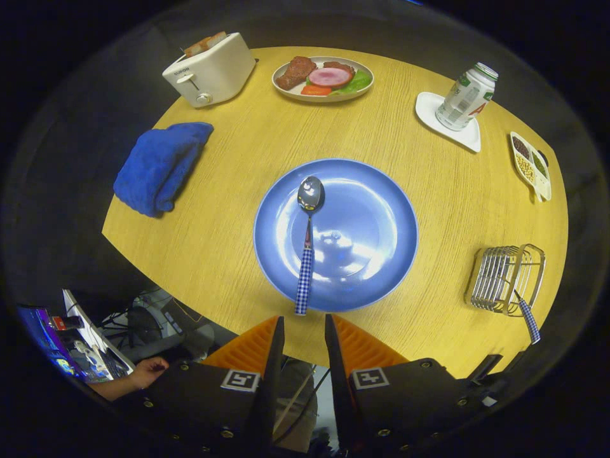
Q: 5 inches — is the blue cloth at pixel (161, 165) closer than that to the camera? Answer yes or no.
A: no
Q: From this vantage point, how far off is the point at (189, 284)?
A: 11.5 inches
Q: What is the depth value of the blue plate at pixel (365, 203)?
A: 10.6 inches
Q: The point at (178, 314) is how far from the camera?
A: 28.0 inches
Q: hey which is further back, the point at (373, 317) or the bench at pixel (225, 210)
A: the bench at pixel (225, 210)
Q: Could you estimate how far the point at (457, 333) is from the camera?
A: 8.6 inches
